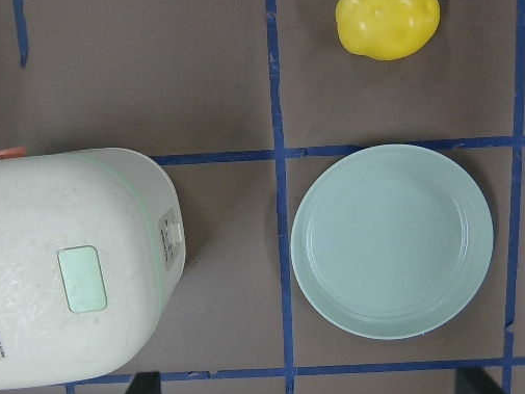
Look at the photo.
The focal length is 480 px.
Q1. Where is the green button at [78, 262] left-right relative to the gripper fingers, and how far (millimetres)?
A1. left 139

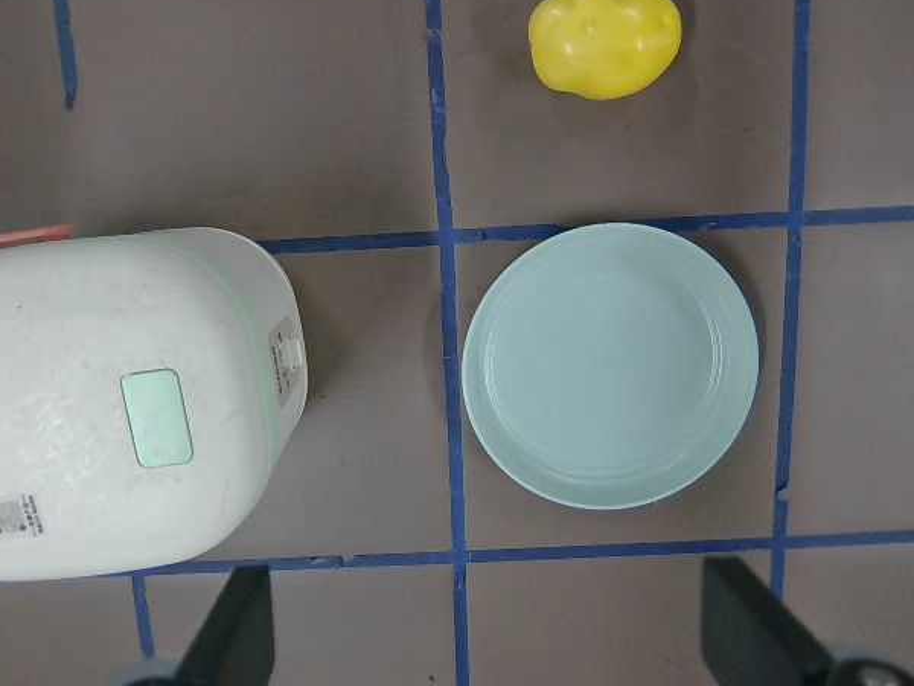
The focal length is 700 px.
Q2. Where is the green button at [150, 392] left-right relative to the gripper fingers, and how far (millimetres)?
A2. left 139

